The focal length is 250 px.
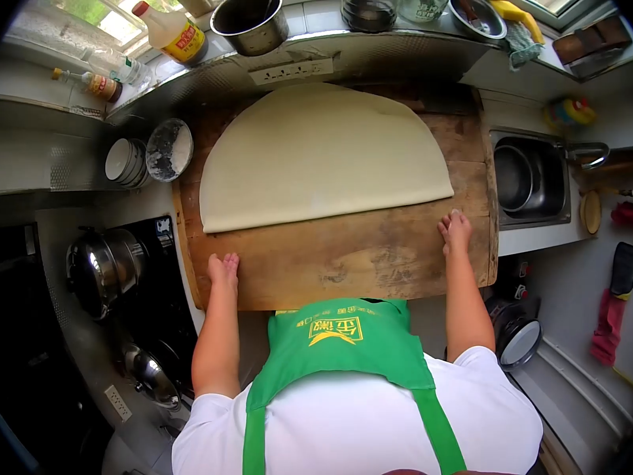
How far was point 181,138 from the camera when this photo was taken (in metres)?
0.59

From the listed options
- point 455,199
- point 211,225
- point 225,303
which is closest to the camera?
point 225,303

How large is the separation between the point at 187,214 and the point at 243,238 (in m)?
0.21

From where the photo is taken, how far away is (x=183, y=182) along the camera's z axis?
0.66 metres

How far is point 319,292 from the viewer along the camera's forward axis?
2.171ft

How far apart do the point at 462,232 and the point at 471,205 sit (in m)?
0.14

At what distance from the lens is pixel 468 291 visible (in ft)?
1.33

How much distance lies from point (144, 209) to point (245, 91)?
1.842ft

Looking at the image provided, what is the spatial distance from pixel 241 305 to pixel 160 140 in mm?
583

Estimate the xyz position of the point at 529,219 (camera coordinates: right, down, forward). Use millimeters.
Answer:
(800, -64, 656)

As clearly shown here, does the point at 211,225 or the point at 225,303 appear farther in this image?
the point at 211,225

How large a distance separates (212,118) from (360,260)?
59.0 cm

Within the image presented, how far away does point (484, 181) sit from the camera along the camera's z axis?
0.56 m

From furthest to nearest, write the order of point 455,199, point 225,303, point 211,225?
point 211,225, point 455,199, point 225,303

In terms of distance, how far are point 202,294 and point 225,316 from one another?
289 mm

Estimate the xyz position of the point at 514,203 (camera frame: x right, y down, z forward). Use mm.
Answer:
(768, -132, 711)

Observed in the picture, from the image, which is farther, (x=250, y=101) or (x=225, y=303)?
(x=250, y=101)

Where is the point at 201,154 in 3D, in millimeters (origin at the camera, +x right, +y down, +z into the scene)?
(-342, -244, 639)

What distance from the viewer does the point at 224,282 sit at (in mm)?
536

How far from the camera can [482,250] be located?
23.37 inches

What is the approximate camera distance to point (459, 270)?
0.44m

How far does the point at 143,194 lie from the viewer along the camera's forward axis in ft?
2.46
